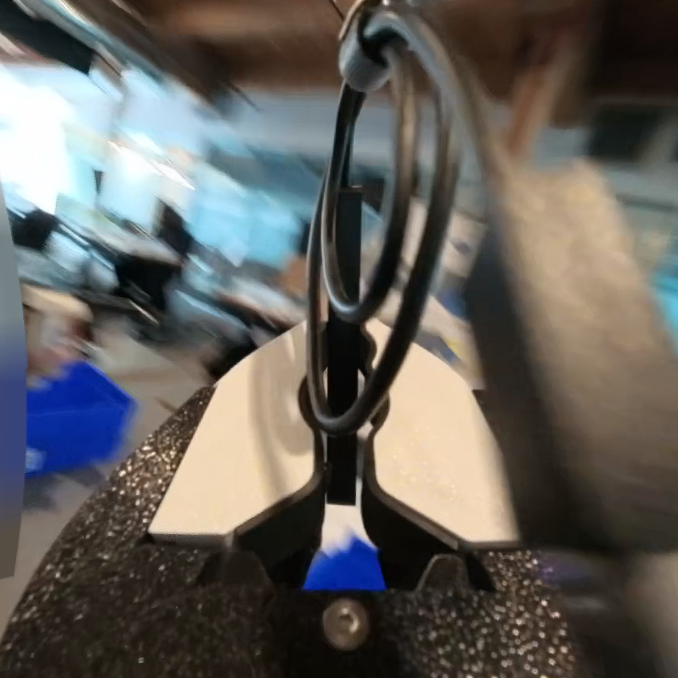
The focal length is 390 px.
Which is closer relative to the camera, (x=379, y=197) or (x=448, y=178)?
(x=448, y=178)

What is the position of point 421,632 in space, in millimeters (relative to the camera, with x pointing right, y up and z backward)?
(10, -37, -48)

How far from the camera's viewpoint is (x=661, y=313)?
0.179ft

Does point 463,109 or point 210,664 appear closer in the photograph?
point 210,664

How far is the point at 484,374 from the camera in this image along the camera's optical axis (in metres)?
0.06

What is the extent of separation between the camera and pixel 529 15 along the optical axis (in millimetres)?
3216

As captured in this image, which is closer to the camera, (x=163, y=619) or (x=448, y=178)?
(x=163, y=619)

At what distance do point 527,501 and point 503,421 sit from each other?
12mm

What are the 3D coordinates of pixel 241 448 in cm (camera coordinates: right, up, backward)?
(-1.9, -2.2, -7.8)

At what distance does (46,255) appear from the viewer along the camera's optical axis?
4100mm

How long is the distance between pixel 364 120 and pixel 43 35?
11.633 ft

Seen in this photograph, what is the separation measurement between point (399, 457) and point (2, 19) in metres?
6.08

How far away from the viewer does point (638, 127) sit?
3.24 m

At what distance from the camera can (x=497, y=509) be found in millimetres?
67

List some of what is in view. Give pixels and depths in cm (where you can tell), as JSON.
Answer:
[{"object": "USB hub", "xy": [342, 389], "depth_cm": 10.9}, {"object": "coiled black cable", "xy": [385, 207]}]

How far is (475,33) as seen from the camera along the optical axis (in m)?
3.60

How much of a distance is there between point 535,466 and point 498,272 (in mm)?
28

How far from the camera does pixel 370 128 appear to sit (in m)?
4.49
